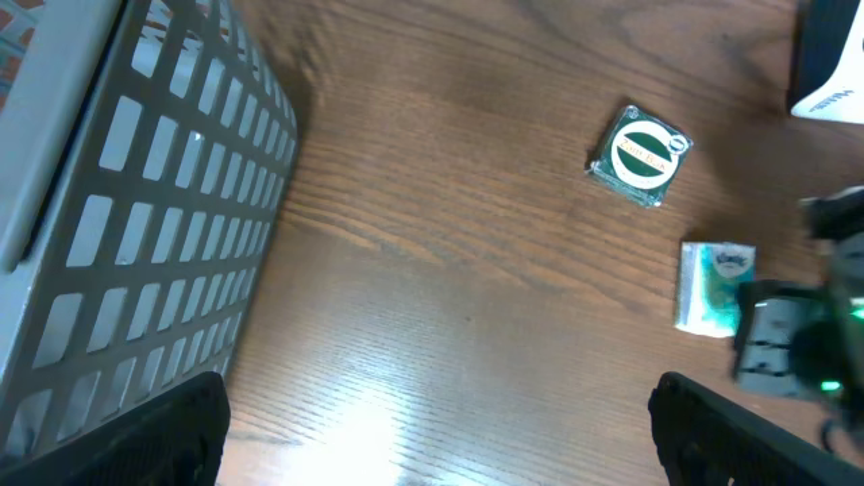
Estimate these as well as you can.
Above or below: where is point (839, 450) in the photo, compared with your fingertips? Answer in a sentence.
Point (839, 450) appears below the fingertips in the photo.
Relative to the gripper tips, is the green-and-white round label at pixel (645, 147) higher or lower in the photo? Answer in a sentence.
In the photo, the green-and-white round label at pixel (645, 147) appears higher than the gripper tips.
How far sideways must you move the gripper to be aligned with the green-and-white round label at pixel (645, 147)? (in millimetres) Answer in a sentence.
To line the gripper up with the green-and-white round label at pixel (645, 147), it needs to move 173 millimetres to the right.
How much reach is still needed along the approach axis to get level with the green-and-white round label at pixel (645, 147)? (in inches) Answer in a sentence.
The remaining forward travel before the fingers are even with the green-and-white round label at pixel (645, 147) is 11.3 inches.
